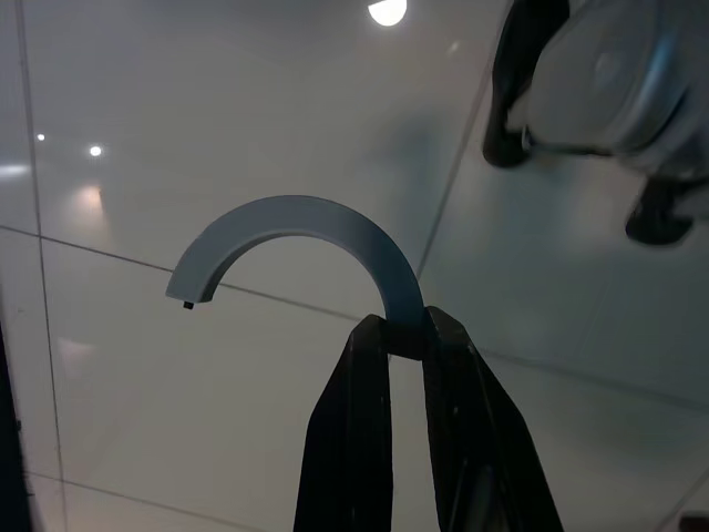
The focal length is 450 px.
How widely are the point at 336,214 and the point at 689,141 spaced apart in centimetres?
19.3

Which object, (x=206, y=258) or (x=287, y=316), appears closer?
(x=206, y=258)

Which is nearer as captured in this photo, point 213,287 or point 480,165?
point 213,287

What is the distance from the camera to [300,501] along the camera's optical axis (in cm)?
6.5

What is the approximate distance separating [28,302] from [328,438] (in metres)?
0.825

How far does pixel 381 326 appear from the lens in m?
0.098

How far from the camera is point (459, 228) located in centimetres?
60.6

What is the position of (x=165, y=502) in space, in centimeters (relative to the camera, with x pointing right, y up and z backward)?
(-38.5, -46.6, -88.4)

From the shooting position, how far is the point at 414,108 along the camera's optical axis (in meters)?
0.552

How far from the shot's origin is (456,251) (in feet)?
2.022

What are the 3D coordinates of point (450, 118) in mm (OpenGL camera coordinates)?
(112, 184, -556)

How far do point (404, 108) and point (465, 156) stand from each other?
9.9 centimetres

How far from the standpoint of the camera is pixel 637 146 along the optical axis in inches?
8.43

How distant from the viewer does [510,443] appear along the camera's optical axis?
7.1 cm

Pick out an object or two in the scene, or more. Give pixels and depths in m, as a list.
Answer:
- grey curved strip (295, 215): 0.102 m

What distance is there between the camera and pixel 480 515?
0.068 m

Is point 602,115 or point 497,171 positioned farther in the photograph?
point 497,171
